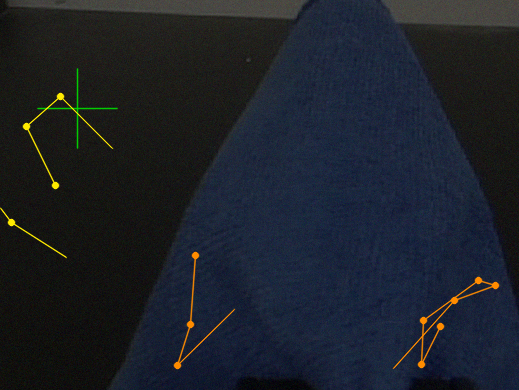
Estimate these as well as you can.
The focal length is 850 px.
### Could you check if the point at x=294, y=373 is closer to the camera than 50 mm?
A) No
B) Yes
A

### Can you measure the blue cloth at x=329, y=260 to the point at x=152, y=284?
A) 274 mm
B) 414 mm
B

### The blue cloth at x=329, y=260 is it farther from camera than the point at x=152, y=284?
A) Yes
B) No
B

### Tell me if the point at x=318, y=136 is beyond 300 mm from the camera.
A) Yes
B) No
B

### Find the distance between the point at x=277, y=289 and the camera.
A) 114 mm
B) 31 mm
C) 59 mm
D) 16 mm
A

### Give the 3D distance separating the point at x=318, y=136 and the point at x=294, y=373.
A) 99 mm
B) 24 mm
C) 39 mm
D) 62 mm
C

